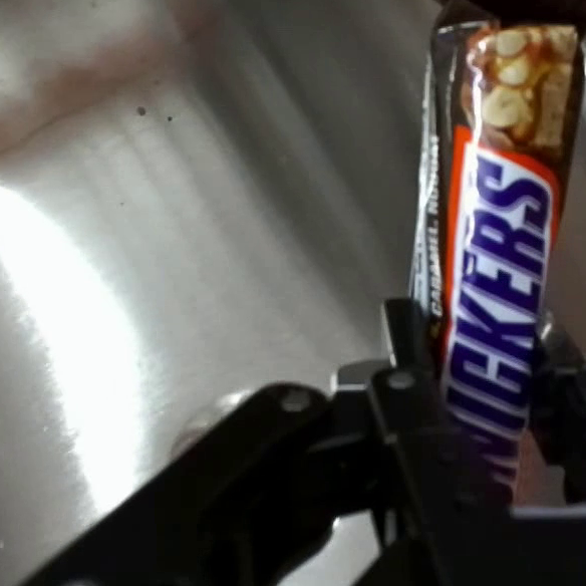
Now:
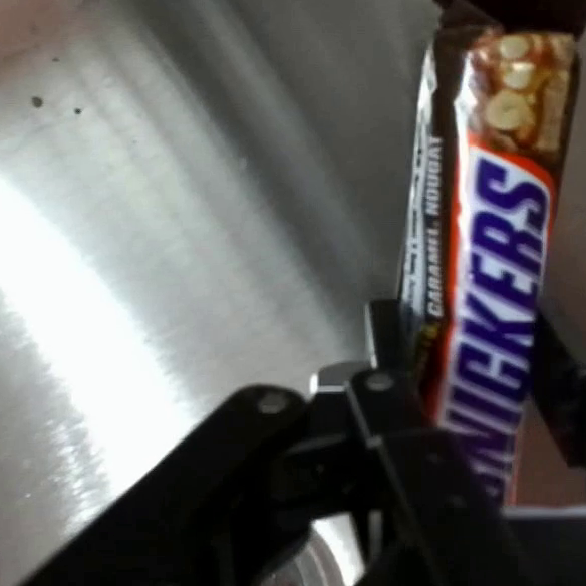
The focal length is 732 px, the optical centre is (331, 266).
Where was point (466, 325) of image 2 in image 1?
moved
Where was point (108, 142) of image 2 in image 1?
[189, 141]
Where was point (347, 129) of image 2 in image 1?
[355, 137]
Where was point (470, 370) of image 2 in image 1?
moved
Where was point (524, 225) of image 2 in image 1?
moved
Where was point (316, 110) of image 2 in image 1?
[334, 123]
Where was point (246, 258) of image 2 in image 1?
[282, 224]
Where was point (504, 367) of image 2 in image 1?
moved
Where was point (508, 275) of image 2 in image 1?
moved
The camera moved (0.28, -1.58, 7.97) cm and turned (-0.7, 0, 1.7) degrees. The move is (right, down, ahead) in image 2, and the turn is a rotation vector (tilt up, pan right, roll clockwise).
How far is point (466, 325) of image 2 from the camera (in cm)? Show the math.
In image 1: it moved, so can't triangulate
Estimated depth ≈ 13.9 cm
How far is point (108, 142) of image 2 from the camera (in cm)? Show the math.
In image 1: (189, 141)
Lens distortion: small
With the camera's turn undone = (189, 141) rotated by (0.7, 0, -1.7) degrees = (185, 136)
Parallax in x = 185 - 108 = 77 px
Pixels from centre = 185 - 331 = -146 px
Depth = (focal length · move right - pixels from centre · move ahead) / parallax = (732 · 0.28 - (-146) · 7.97) / 77 = (204.96 - (-1163.62)) / 77 = 1368.58 / 77 = 17.8 cm
